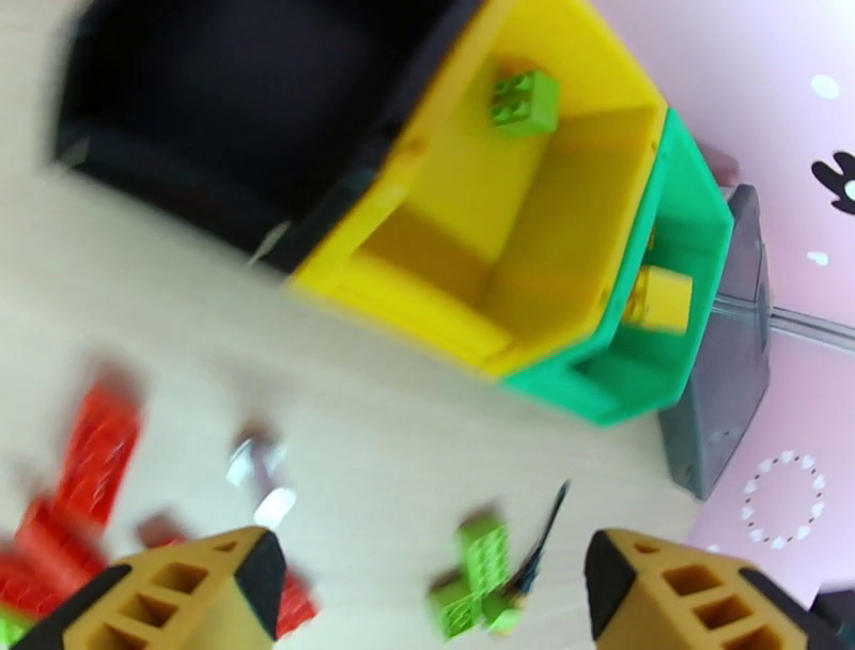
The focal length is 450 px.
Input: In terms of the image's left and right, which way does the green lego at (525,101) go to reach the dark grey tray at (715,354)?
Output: right
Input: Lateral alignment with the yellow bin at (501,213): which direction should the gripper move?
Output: right
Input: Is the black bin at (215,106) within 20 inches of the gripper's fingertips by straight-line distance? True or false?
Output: true
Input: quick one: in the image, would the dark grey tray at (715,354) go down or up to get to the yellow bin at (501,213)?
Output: up
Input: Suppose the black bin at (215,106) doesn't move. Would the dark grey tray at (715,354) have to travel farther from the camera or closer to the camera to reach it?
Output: closer
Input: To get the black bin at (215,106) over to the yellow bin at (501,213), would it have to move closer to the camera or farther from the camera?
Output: farther
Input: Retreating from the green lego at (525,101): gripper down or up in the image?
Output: down
